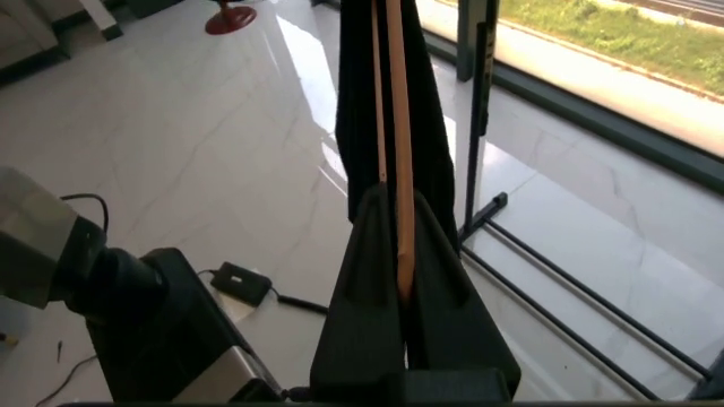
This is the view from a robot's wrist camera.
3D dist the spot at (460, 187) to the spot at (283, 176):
0.63 metres
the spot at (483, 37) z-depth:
0.66 metres
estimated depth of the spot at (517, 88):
1.36 metres
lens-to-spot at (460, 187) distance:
1.21 metres
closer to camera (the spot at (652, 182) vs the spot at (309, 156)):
The spot at (652, 182)
